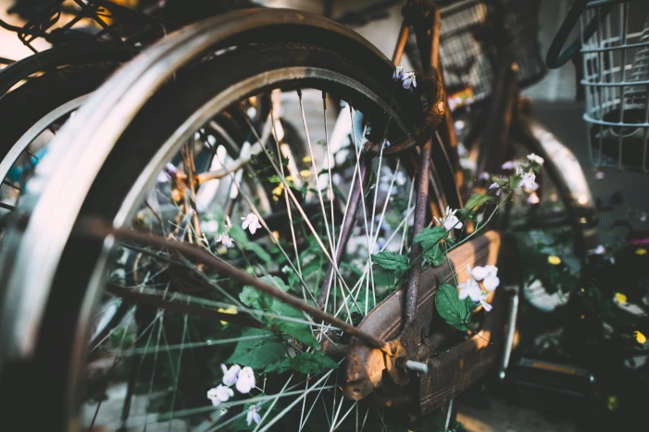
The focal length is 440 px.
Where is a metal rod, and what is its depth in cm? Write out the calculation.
Location: (227, 271)
Endpoints: (82, 221), (391, 346)
Size in the image = √((391 - 82)² + (346 - 221)²) = 333 px
Actual size ≈ 31.3 cm
Depth = focal length × actual size / size in the image = 440 × 31.3 / 333 = 41.4 cm
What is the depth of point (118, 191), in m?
0.369
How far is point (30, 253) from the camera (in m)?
0.332
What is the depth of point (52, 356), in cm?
33.6
